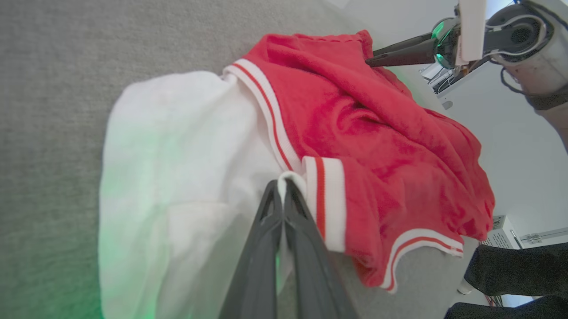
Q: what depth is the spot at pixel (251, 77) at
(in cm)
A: It's about 12.3 cm away.
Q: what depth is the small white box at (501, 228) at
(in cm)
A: It's about 93.4 cm away.
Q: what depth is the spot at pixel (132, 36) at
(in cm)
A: It's about 10.6 cm away.
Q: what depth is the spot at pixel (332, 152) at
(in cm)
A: It's about 13.9 cm away.
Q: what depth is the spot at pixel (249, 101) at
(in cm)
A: It's about 12.2 cm away.
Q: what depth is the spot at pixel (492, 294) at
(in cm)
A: It's about 69.3 cm away.
